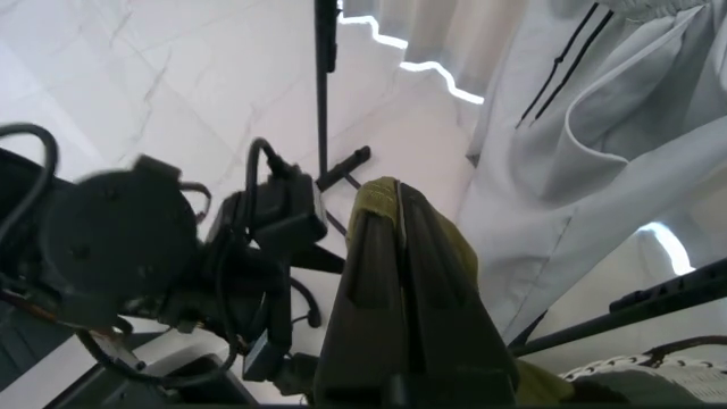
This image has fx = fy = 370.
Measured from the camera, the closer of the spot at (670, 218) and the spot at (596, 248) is the spot at (596, 248).
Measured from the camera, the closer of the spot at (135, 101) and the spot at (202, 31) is the spot at (135, 101).
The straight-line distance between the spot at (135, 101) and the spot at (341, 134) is 74 centimetres.
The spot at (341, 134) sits 131 centimetres from the camera.
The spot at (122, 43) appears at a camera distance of 144 centimetres.
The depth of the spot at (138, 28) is 149 centimetres.
